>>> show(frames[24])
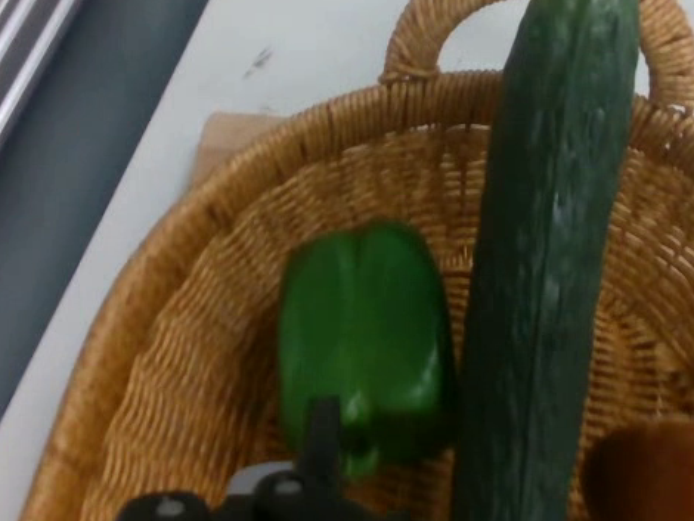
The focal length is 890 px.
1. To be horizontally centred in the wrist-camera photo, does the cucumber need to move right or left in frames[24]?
left
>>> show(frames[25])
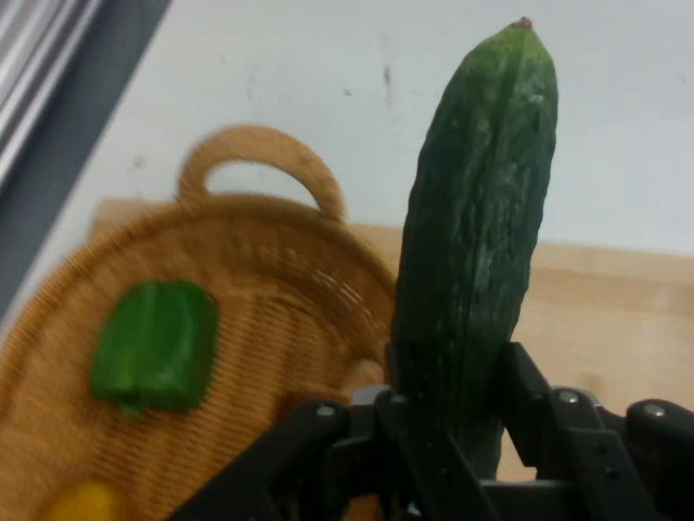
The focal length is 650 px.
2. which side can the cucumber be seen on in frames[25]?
right
